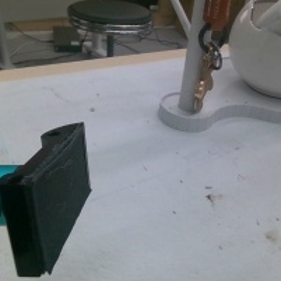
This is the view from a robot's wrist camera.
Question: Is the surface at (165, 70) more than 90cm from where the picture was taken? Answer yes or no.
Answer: no

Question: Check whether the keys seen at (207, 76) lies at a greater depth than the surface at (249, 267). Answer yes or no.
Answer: yes

